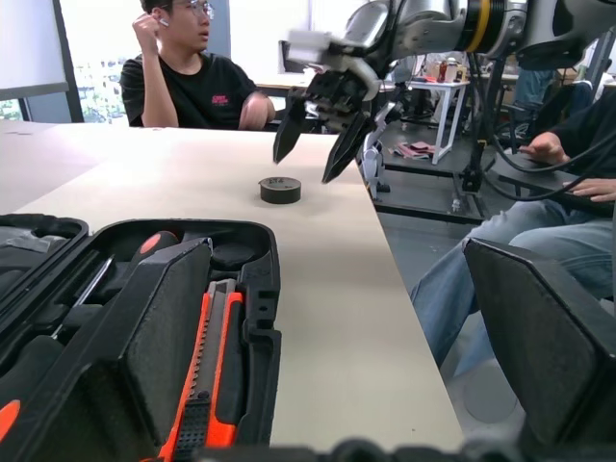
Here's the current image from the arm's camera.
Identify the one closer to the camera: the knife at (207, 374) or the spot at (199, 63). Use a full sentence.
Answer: Of the knife at (207, 374) and the spot at (199, 63), the shallower in depth is the knife at (207, 374).
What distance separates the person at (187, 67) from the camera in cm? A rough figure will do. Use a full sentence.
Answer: From where the picture was taken, the person at (187, 67) is about 111 centimetres away.
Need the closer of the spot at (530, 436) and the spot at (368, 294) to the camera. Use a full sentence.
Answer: Looking at the spot at (530, 436) and the spot at (368, 294), the camera sits closer to the spot at (530, 436).
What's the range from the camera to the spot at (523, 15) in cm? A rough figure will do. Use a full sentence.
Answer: The distance between the lens and the spot at (523, 15) is 32 centimetres.
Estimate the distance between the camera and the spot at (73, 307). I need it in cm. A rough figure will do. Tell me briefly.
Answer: The spot at (73, 307) is at a depth of 22 centimetres.
